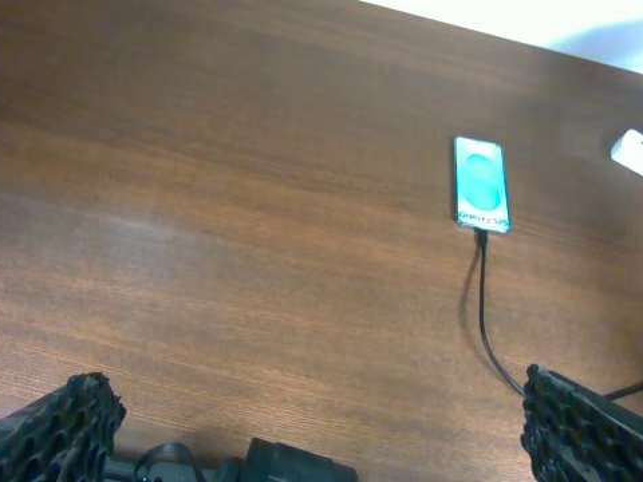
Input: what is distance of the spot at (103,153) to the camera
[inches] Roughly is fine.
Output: 20 inches
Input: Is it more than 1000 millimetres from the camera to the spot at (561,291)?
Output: no
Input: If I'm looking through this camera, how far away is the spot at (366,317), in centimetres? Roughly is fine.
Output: 46 centimetres
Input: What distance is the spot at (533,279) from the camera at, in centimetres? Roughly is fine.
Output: 52 centimetres
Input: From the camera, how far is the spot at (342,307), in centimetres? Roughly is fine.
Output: 46 centimetres
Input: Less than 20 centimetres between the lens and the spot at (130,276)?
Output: no
